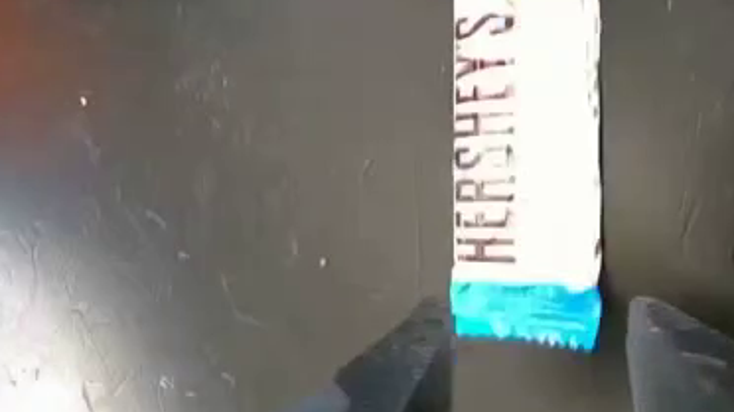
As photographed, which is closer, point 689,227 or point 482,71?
point 689,227

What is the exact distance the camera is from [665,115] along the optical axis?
0.382 ft

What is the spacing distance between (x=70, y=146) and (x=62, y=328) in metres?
0.06

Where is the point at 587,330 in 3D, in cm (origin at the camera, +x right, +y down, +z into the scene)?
(4.3, 2.5, 12.1)

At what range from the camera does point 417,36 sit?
0.15 metres

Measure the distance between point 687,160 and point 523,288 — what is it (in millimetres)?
41

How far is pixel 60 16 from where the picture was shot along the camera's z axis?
214 mm

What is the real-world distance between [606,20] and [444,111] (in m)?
0.04

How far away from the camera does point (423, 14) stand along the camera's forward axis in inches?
5.71

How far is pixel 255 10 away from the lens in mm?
171

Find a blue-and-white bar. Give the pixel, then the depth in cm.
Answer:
(521, 109), 12.9 cm

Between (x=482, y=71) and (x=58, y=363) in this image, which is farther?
(x=58, y=363)

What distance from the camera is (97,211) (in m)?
0.20

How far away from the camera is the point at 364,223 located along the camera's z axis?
0.504 ft

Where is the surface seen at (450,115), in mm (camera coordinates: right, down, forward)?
(19, -20, 141)

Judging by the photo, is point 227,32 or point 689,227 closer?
point 689,227

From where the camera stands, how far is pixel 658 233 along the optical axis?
0.385ft

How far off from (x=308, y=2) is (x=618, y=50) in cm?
7.8
